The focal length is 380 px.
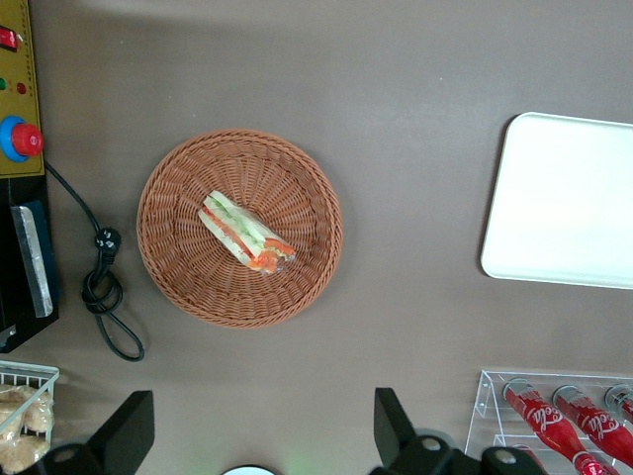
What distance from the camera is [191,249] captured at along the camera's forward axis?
0.595 meters

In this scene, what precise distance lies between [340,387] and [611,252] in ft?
1.657

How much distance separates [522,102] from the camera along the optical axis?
0.583 metres

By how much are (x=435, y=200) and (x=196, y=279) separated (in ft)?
1.302

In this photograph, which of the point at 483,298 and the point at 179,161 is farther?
the point at 483,298

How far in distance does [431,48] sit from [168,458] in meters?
0.801

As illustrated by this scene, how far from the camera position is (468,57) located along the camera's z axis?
1.861 ft

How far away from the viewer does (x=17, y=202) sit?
0.506 meters

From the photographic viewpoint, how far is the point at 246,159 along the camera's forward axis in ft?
1.859

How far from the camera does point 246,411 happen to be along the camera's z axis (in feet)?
2.172

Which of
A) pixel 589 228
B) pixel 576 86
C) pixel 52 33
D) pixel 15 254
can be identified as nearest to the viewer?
pixel 15 254

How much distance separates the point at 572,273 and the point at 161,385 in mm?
713

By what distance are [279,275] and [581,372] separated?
1.838 ft

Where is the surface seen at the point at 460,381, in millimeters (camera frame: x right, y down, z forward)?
(247, 243, 669)

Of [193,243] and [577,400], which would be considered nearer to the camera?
[193,243]

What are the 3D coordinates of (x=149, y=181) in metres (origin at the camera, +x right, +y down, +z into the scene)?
(-0.235, -0.085, 0.531)

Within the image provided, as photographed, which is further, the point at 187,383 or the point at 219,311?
the point at 187,383

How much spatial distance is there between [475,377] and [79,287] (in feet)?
2.221

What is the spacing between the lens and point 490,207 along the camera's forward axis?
2.009 ft

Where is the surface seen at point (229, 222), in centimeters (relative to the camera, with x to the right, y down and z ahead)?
(-12.4, -2.8, 53.5)

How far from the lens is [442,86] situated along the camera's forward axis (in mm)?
574

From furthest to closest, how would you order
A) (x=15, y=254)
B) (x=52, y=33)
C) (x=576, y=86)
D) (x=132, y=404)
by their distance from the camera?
(x=576, y=86)
(x=52, y=33)
(x=15, y=254)
(x=132, y=404)

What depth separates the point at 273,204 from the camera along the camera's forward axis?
1.938 ft
